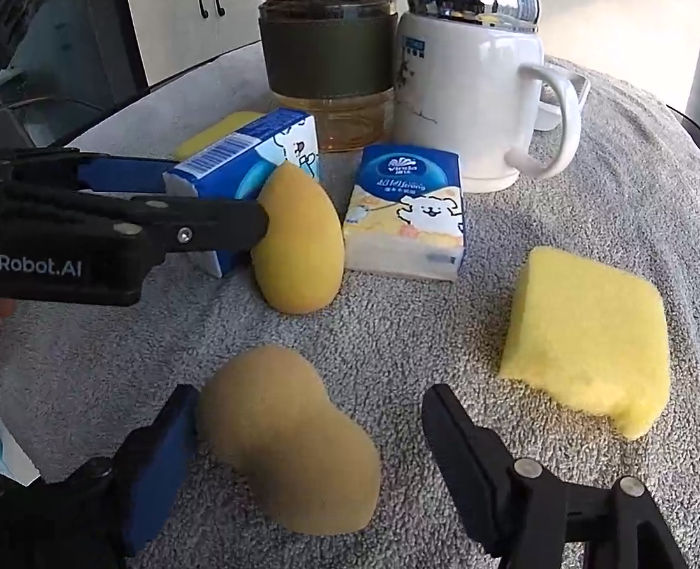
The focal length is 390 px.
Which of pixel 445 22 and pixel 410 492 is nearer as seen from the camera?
pixel 410 492

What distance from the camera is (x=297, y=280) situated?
0.472 ft

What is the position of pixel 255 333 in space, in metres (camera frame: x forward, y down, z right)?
(0.151, 0.020, -0.037)

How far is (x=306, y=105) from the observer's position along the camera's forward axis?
8.75 inches

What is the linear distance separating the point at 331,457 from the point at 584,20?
2.707ft

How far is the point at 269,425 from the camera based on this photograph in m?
0.094

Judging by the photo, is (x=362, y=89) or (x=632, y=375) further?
(x=362, y=89)

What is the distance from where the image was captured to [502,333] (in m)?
0.150

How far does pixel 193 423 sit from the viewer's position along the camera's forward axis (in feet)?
0.329

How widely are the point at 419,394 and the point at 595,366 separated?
6.4 cm

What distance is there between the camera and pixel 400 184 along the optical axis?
175 millimetres

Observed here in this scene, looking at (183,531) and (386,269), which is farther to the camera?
(386,269)

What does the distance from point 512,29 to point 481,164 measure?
79mm

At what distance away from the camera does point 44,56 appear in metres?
1.119

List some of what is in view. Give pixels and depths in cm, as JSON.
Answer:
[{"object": "towel-covered worktop", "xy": [628, 205], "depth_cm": 21.8}, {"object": "tan peanut-shaped sponge", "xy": [292, 439], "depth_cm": 9.2}]

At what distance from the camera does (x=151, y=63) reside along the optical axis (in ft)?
3.365

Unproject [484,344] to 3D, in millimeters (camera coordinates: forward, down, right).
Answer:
(146, 23, 53)

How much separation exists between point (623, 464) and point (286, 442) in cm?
12.2
